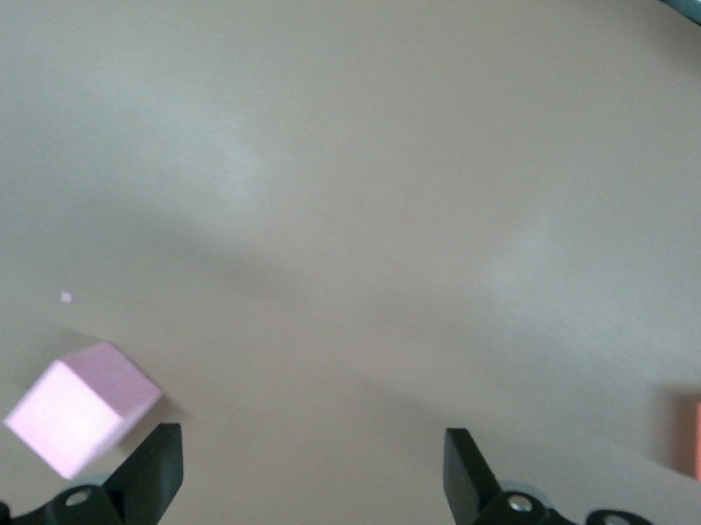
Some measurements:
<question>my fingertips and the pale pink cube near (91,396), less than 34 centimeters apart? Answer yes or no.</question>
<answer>yes</answer>
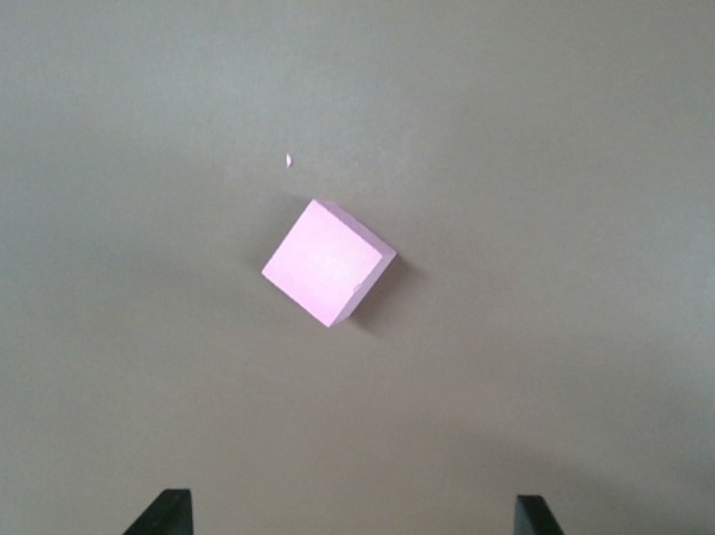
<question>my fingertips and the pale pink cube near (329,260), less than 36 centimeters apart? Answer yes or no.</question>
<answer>yes</answer>
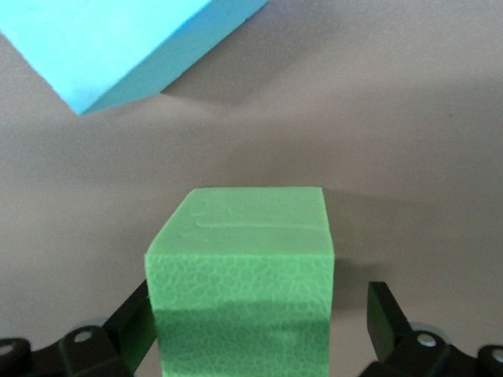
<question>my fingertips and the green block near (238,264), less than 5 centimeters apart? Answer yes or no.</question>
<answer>no</answer>
